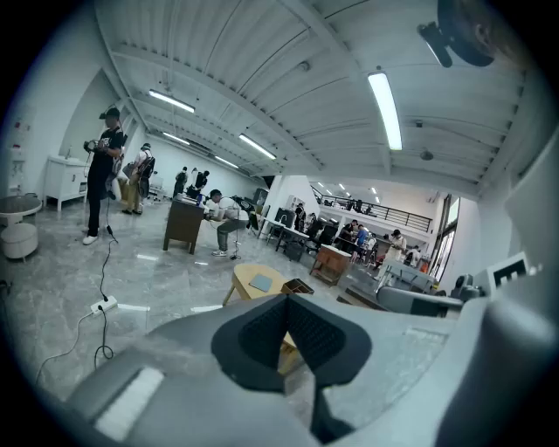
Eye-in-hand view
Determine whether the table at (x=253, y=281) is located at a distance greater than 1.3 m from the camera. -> no
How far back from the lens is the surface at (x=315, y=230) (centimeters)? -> 412.3 cm
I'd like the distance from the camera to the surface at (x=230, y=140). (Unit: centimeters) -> 345.0 cm
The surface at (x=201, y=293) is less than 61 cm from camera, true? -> no
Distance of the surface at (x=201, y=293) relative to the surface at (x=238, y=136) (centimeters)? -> 420.5 cm
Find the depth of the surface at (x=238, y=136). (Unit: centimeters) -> 344.1 cm
